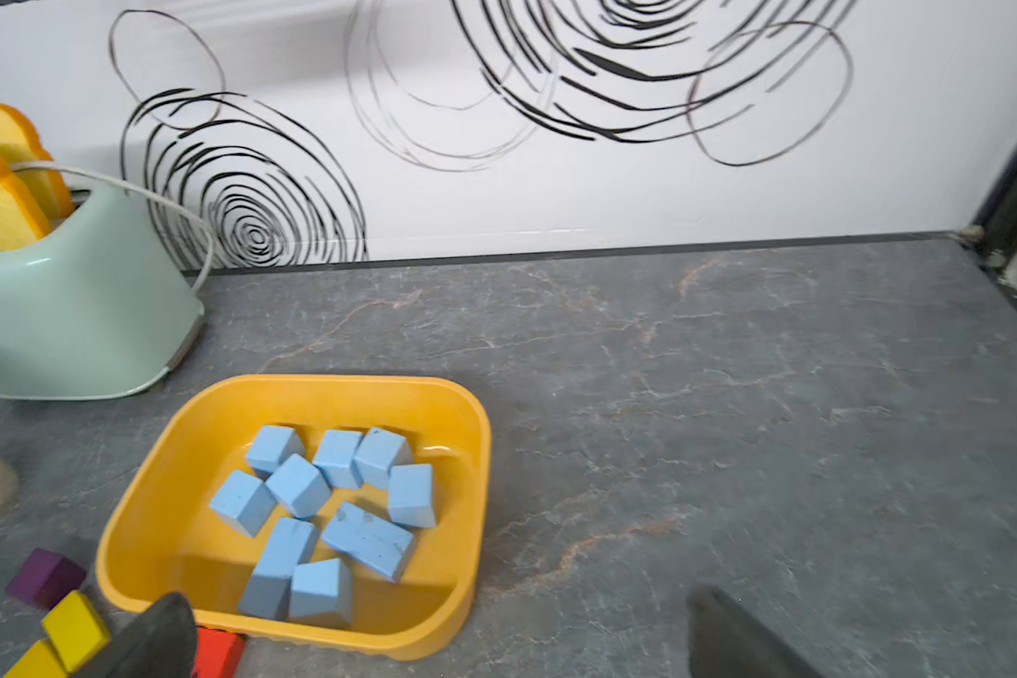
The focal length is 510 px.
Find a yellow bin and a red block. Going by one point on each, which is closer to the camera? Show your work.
Yellow bin: at (165, 548), depth ≈ 36.8 cm
Red block: at (221, 645), depth ≈ 31.3 cm
Comparison: 31.3 < 36.8
Closer to the camera: red block
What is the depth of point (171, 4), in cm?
48.7
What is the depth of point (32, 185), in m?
0.430
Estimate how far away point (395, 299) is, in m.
0.538
